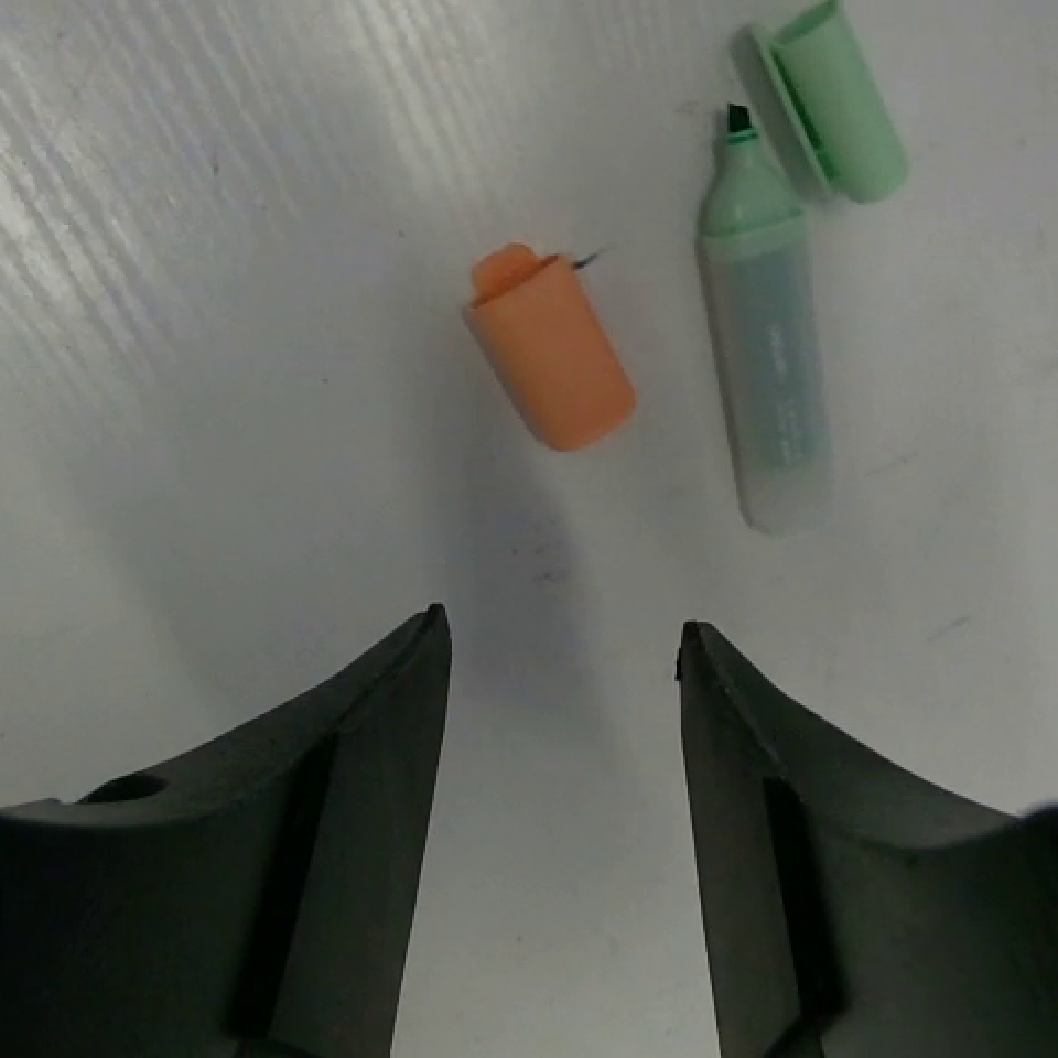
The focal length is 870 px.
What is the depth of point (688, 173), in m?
0.195
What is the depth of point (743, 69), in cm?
18.9
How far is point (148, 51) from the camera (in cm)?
16.0
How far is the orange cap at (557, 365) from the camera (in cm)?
19.3
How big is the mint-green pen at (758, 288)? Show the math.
Real size ≈ 10.7 cm
Opposite edges: (737, 106), (788, 533)
Size in pixels = sqrt((788 - 737)^2 + (533 - 106)^2) = 430 px
